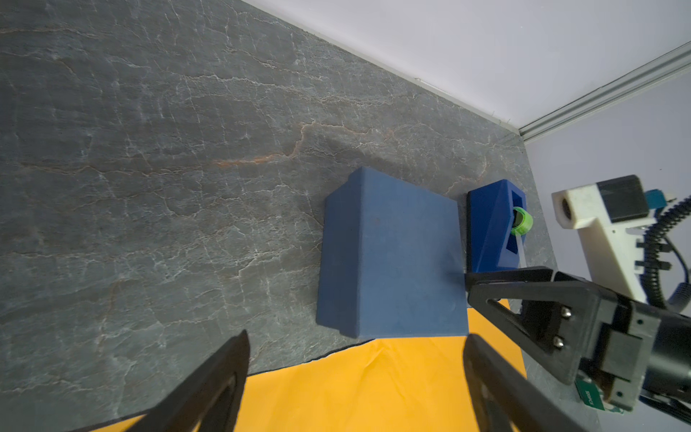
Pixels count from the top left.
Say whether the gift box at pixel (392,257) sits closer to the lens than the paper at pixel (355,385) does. Yes.
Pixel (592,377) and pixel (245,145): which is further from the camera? Pixel (245,145).
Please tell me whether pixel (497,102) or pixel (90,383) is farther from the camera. Pixel (497,102).
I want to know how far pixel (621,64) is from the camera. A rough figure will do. 0.49 m.
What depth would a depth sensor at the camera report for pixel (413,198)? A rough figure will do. 0.24 m.
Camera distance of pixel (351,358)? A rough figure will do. 0.24 m.
